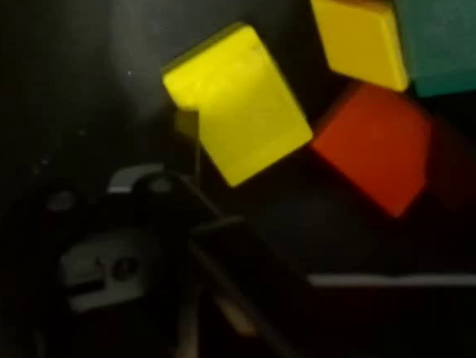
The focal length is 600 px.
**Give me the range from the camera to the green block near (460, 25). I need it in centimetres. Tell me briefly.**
Measured from the camera, the green block near (460, 25) is 15.2 centimetres away.

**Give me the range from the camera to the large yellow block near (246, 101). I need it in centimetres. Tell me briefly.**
Measured from the camera, the large yellow block near (246, 101) is 16.4 centimetres away.

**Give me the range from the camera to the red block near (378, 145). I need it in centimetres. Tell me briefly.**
Measured from the camera, the red block near (378, 145) is 17.1 centimetres away.

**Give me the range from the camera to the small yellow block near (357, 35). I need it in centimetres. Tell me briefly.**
Measured from the camera, the small yellow block near (357, 35) is 16.2 centimetres away.

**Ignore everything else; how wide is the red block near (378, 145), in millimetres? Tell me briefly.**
The true width of the red block near (378, 145) is 29 millimetres.

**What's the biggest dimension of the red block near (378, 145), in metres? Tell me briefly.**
The estimate for the length of the red block near (378, 145) is 0.042 metres.

